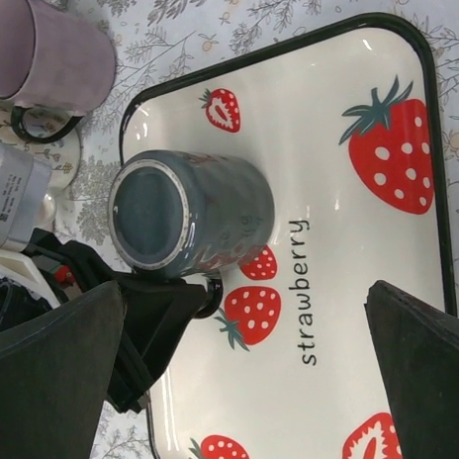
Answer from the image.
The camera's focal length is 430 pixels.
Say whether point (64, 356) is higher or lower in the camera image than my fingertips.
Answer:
Lower
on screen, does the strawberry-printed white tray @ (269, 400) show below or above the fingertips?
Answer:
Below
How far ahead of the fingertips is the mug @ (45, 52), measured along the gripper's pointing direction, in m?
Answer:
~0.25m
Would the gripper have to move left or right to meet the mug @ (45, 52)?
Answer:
Left
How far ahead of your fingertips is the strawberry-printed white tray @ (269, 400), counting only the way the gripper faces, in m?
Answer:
~0.04m
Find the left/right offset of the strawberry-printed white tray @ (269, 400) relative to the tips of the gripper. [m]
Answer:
Right: 0.02m
